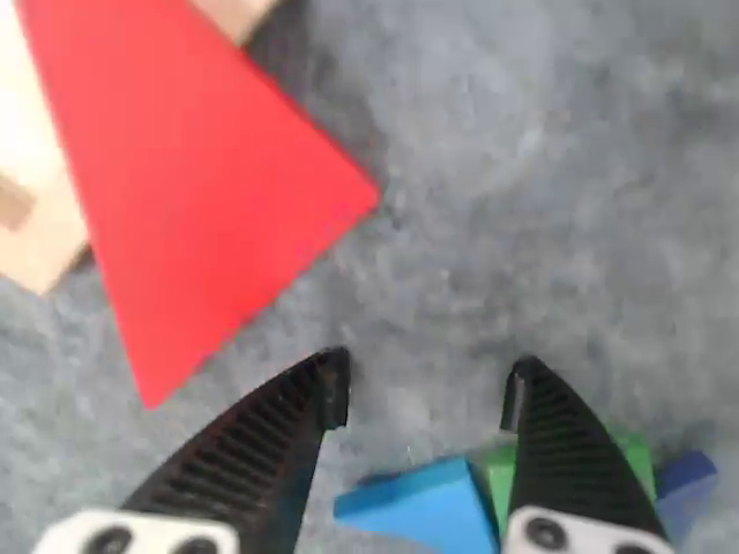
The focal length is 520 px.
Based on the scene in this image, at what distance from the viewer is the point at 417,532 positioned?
4.96 inches

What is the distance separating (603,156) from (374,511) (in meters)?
0.092

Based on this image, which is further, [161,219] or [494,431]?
[494,431]

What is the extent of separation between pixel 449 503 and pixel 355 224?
2.73 inches

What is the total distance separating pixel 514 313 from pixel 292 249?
49 mm

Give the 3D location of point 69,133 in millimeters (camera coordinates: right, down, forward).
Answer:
(-48, -22, 80)

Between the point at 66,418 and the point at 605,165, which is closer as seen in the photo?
the point at 605,165

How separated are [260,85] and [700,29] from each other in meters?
0.074

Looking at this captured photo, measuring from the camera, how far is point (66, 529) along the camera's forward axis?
0.070 meters

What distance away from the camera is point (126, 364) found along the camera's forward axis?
0.380ft

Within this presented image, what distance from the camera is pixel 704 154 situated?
0.097 meters

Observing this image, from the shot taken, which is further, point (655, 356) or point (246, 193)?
point (655, 356)

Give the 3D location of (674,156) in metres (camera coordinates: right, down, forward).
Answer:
(0.054, -0.022, 0.097)

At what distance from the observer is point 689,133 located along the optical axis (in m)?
0.095

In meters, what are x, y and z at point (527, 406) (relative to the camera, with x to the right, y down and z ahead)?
(0.029, 0.025, 0.102)

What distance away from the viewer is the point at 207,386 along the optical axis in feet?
0.389

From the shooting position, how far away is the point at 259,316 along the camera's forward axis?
112mm

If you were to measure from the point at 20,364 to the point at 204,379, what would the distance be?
41 millimetres

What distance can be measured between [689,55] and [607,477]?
7.2 cm

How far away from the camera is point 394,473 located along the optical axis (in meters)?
0.129

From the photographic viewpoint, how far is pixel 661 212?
4.00 inches
